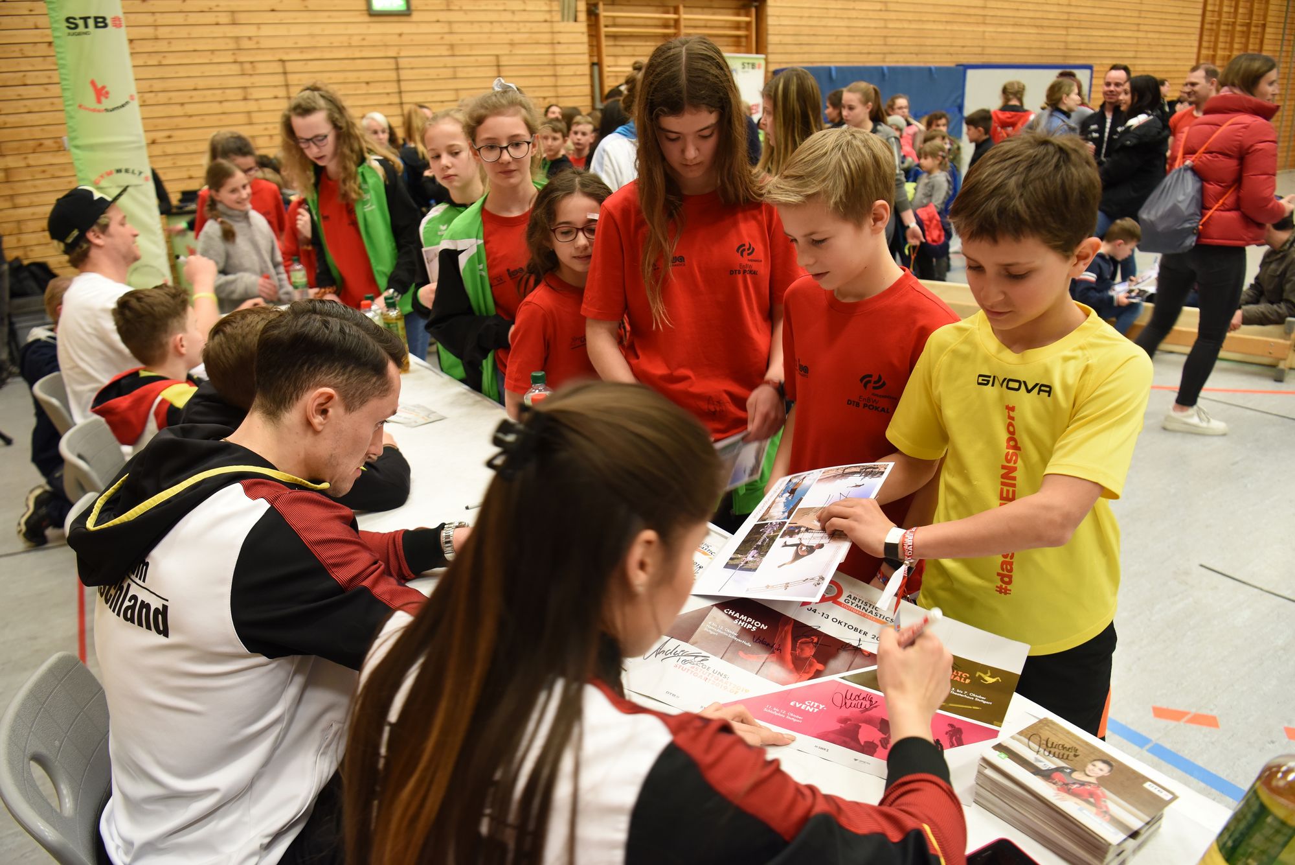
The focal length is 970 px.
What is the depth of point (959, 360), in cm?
150.4
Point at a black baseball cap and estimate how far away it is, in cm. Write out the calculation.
Location: (78, 214)
Opposite edges: (50, 237), (123, 186)
Apparent size = √((123 − 50)² + (237 − 186)²) = 89 px
Physical size ≈ 25.0 cm
Depth = focal length × physical size ÷ apparent size = 970 × 25.0 ÷ 89 = 272.5 cm
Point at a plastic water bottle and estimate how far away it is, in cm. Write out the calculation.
Location: (394, 321)
Opposite edges: (386, 293), (408, 370)
Apparent size = √((408 − 386)² + (370 − 293)²) = 80 px
Physical size ≈ 24.3 cm
Depth = focal length × physical size ÷ apparent size = 970 × 24.3 ÷ 80 = 294.6 cm
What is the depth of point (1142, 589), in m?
2.611
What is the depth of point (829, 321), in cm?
172.0
